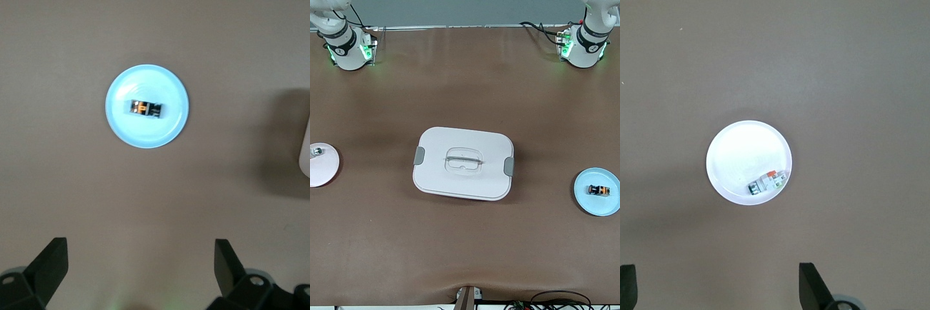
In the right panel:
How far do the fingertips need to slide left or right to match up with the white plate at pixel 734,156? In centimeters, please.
1.2 cm to the right
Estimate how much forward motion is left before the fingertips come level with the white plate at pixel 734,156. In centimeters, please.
44.7 cm
